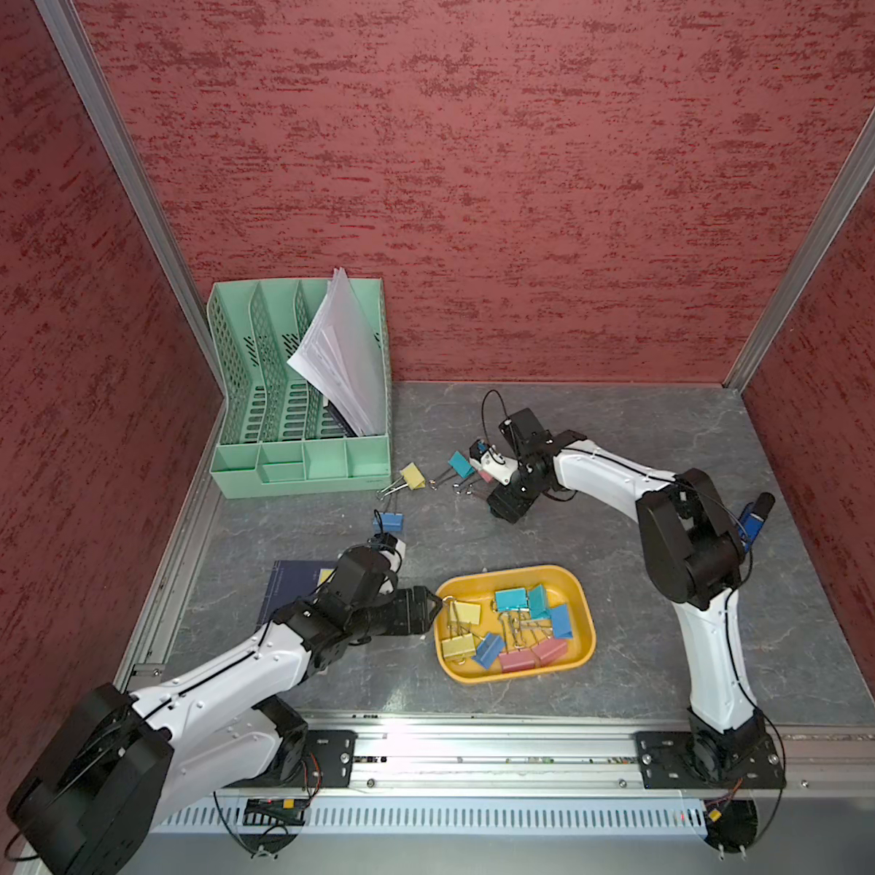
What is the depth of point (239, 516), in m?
1.008
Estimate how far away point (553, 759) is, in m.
0.764
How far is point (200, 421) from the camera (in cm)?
115.6
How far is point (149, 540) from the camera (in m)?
0.967
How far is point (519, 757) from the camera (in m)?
0.771
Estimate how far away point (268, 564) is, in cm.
94.9
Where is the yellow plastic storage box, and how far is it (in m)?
(513, 624), 0.878 m
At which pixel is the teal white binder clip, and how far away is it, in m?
(507, 601), 0.891 m
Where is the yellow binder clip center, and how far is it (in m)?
(455, 645), 0.835 m
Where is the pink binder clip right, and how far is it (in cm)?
(550, 651), 83.1 cm
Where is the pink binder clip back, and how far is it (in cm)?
(523, 659), 84.5 cm
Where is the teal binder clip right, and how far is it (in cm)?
(539, 596), 88.6 cm
